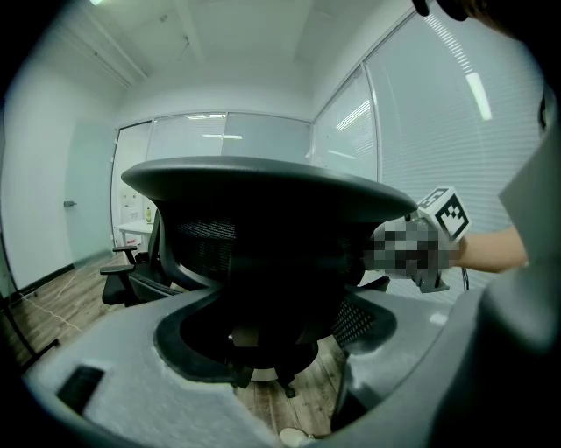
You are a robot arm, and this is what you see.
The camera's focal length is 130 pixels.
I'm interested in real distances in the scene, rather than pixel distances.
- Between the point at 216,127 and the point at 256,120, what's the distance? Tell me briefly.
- About 0.57 m apart.
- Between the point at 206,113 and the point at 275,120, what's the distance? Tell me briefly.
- About 1.04 m apart.
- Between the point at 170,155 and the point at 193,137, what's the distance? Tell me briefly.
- About 0.42 m apart.
